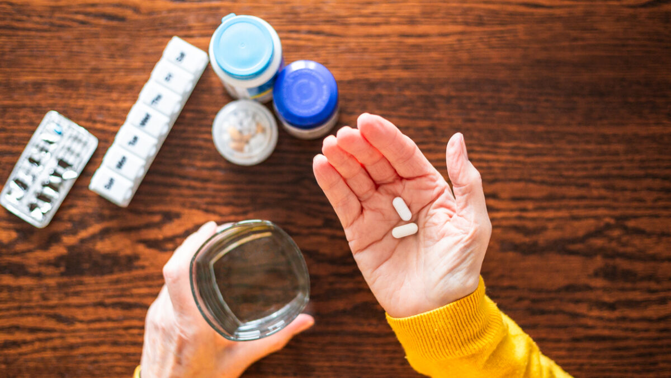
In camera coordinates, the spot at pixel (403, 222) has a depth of 19.3 inches.
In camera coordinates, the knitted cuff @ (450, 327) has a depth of 17.9 inches.
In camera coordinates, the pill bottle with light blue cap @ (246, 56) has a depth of 19.4 inches.
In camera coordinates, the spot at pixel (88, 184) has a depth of 22.5 inches.
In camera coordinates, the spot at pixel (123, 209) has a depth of 22.3 inches.
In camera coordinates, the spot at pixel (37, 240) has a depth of 22.5 inches.
